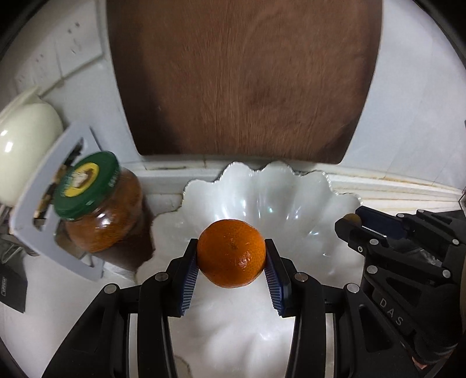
Looking at the image, the white bowl at <230, 333> is positioned relative to the dark wooden cutting board at <256, 78> in this vertical direction: down.
the orange at <230, 247> is the destination; in depth from the camera, the white bowl at <230, 333> goes closer
The vertical direction in the picture that takes the white bowl at <230, 333> to the orange at <230, 247> is up.
